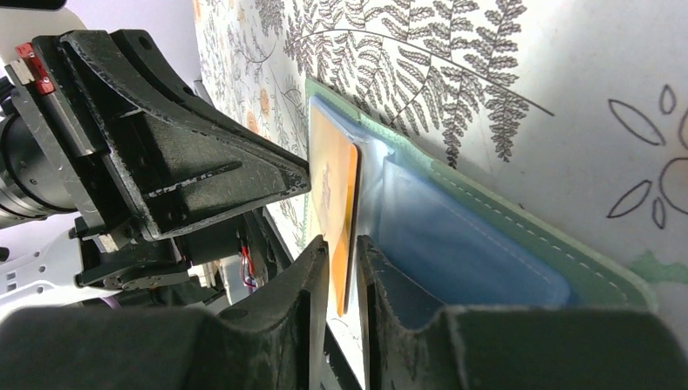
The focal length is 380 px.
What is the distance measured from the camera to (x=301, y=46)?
0.187 metres

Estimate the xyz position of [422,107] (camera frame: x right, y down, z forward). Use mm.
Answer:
(24, -26, 114)

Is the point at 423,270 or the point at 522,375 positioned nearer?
the point at 522,375

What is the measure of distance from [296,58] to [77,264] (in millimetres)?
288

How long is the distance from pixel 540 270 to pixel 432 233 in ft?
0.112

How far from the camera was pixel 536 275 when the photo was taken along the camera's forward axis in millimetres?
84

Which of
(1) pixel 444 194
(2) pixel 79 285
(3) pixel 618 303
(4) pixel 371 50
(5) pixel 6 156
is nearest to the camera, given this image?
(3) pixel 618 303

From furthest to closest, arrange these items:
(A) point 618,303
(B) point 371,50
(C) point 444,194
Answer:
1. (B) point 371,50
2. (C) point 444,194
3. (A) point 618,303

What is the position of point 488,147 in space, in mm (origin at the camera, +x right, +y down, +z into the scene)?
(36, -12, 94)

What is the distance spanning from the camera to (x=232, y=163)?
18.5 cm

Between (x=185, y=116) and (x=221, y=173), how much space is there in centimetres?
3.1

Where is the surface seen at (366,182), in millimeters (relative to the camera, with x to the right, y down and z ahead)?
(8, -5, 140)

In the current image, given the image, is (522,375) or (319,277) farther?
(319,277)

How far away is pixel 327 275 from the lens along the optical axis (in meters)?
0.148

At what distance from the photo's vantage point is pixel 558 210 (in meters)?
0.081

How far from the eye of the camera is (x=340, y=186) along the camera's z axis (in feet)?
0.504

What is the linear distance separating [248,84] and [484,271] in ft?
0.825

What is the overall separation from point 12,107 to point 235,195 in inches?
4.76

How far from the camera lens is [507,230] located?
92mm

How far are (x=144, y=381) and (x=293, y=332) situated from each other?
1.53 inches

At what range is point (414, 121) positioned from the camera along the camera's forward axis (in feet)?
0.389

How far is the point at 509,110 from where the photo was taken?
0.086 meters
